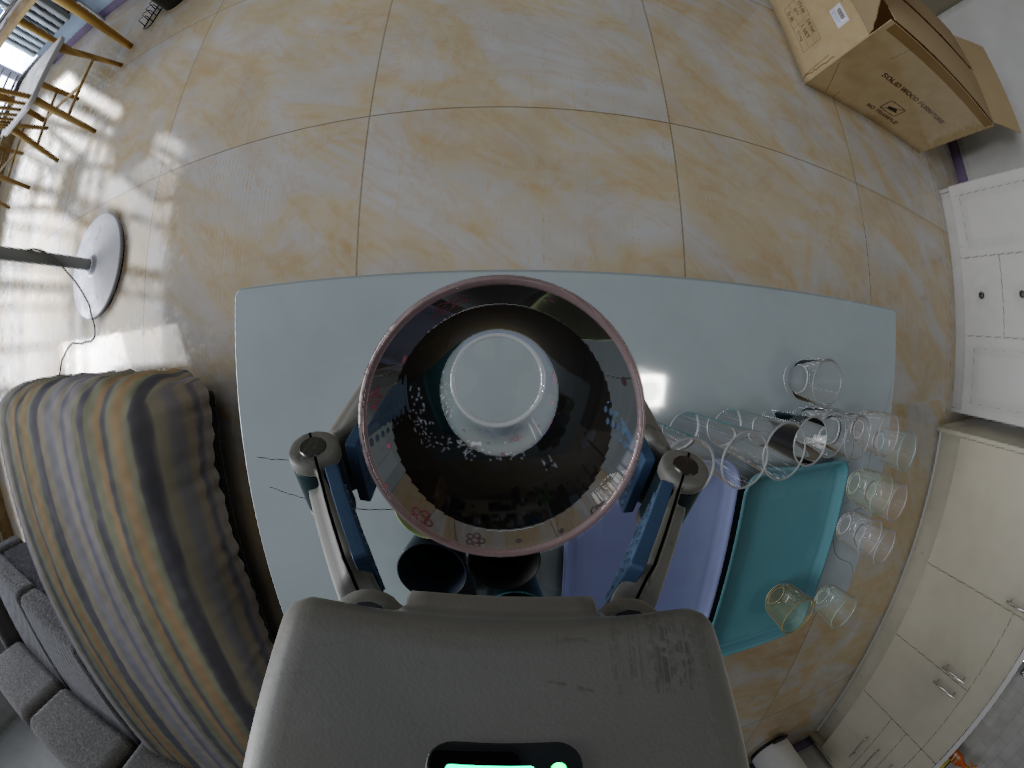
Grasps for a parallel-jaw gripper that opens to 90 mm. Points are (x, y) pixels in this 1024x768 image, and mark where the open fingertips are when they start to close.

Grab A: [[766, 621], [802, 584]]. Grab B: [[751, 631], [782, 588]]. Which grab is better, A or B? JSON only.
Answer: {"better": "A", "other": "slips"}

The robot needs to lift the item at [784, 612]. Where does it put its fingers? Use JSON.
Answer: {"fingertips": [[766, 619], [800, 583]]}

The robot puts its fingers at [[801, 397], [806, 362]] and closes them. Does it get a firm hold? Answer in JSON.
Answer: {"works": false, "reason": "too_narrow"}

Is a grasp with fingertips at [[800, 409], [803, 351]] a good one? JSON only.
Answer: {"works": true}

